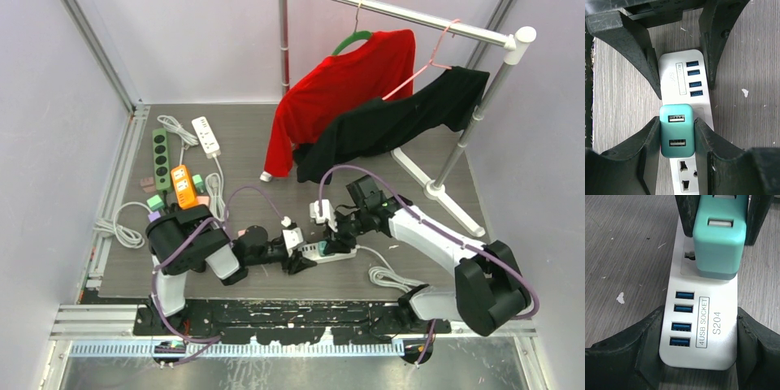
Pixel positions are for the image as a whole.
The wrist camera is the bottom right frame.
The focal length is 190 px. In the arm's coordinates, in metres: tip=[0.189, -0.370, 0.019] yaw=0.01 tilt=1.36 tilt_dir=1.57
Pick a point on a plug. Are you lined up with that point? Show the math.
Plug: at (719, 236)
Going straight down, the gripper lands at: (698, 311)
Error right in the image ≈ 0.008 m
Error up in the image ≈ 0.008 m
Image right, in the arm's axes = (cos(yaw), sin(yaw)) = (cos(0.01), sin(0.01)) = (1.000, 0.010)
Image up, in the arm's axes = (-sin(yaw), cos(yaw)) = (-0.010, 1.000)
Move = error right · image right + error up · image up = 0.008 · (1.000, 0.010) + 0.008 · (-0.010, 1.000) = (0.008, 0.008) m
Target = tip + move = (0.189, -0.370) + (0.008, 0.008) = (0.197, -0.362) m
Length of the move = √(0.008² + 0.008²) = 0.011 m
Lined up (within 0.02 m)? 0.011 < 0.02, so yes
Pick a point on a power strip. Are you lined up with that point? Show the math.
Power strip: at (715, 333)
Going straight down, the gripper lands at: (698, 311)
Error right in the image ≈ 0.010 m
Error up in the image ≈ -0.025 m
Image right, in the arm's axes = (cos(yaw), sin(yaw)) = (cos(0.01), sin(0.01)) = (1.000, 0.010)
Image up, in the arm's axes = (-sin(yaw), cos(yaw)) = (-0.010, 1.000)
Move = error right · image right + error up · image up = 0.010 · (1.000, 0.010) + (-0.025) · (-0.010, 1.000) = (0.010, -0.025) m
Target = tip + move = (0.189, -0.370) + (0.010, -0.025) = (0.199, -0.395) m
Length of the move = √(0.010² + (-0.025)²) = 0.027 m
Lined up (within 0.02 m)? 0.027 ≥ 0.02, so no
